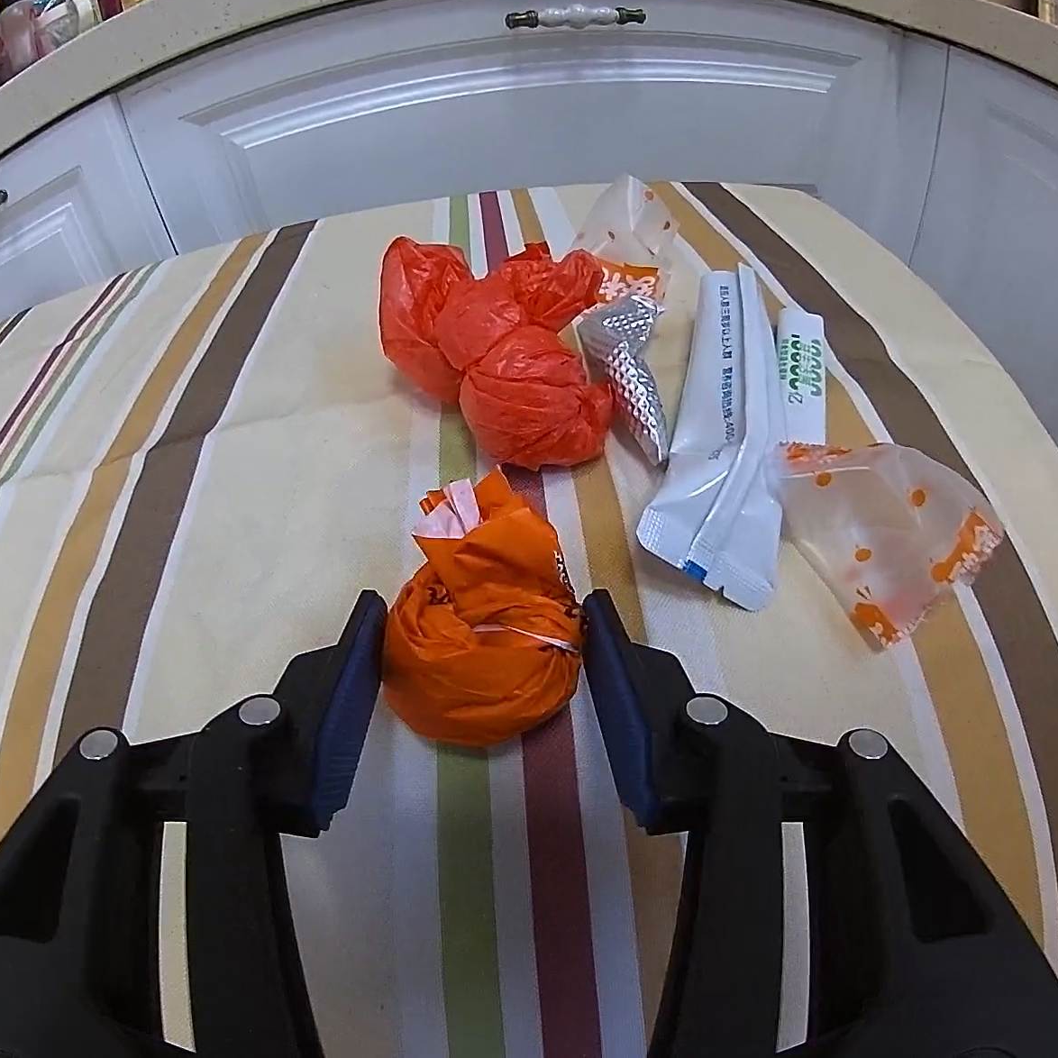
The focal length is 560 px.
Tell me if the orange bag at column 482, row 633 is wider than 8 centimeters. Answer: nope
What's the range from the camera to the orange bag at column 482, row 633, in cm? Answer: approximately 10.2 centimeters
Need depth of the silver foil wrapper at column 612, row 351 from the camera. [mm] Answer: approximately 172 millimeters
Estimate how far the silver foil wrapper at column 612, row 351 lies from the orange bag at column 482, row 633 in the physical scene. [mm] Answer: approximately 106 millimeters
